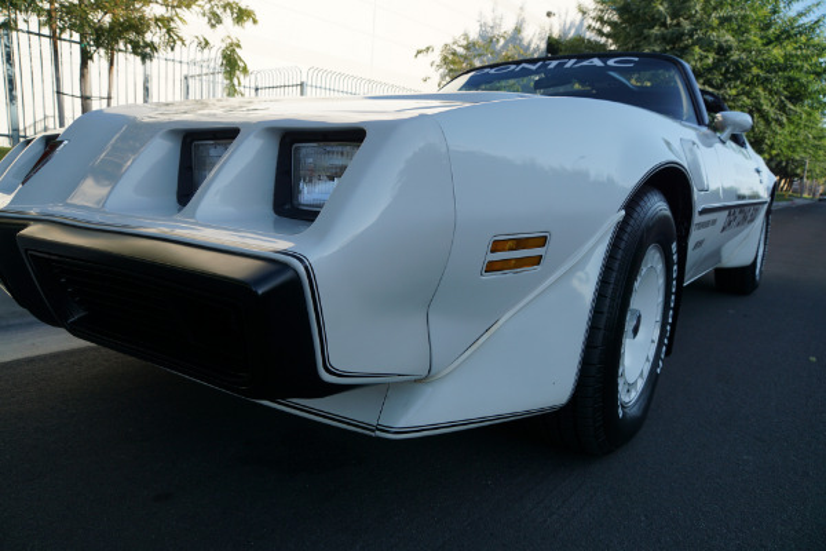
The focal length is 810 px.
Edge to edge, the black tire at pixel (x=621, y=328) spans 0.18 m.
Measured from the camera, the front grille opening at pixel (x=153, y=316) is 1.59 m away.
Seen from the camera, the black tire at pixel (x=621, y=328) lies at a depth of 1.87 m.
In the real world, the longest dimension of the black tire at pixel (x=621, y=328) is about 0.64 m.
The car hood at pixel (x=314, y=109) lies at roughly 1.71 m from the camera.
